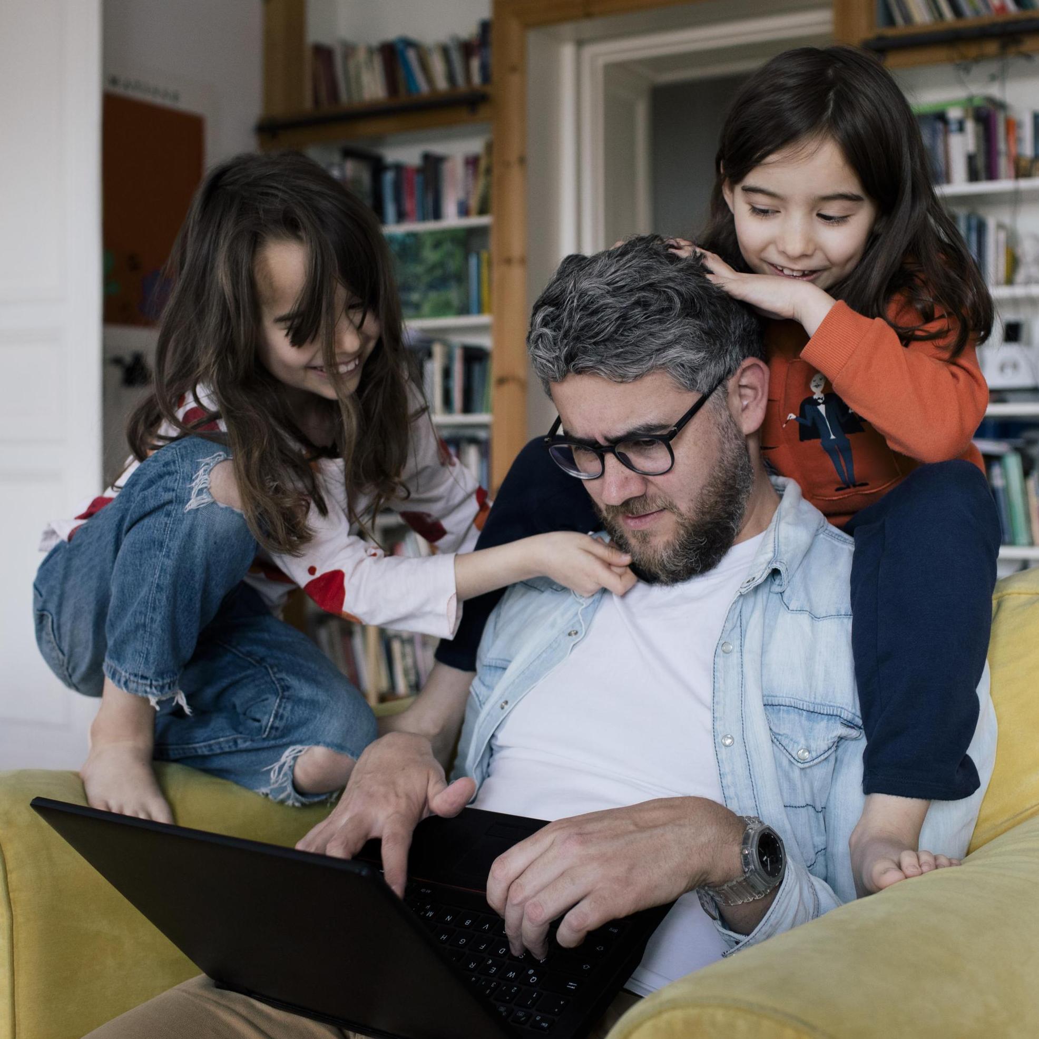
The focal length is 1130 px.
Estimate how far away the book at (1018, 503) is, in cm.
370.3
